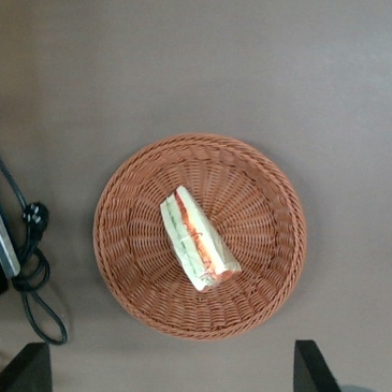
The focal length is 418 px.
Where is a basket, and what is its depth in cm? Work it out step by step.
Position in the image: (133, 288)
Opposite edges: (92, 237), (305, 237)
Span in pixels = 305 - 92 = 213 px
Actual span: about 29.2 cm
Distance = focal length * actual span / span in pixels = 418 * 29.2 / 213 = 57.3 cm
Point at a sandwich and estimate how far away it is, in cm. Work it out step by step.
Position in the image: (196, 239)
Opposite edges: (174, 252), (213, 226)
Span in pixels = sqrt((213 - 174)^2 + (252 - 226)^2) = 47 px
Actual span: about 5.9 cm
Distance = focal length * actual span / span in pixels = 418 * 5.9 / 47 = 52.5 cm
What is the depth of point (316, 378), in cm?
11.8
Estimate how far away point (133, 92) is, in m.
0.593
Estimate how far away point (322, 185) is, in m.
0.608
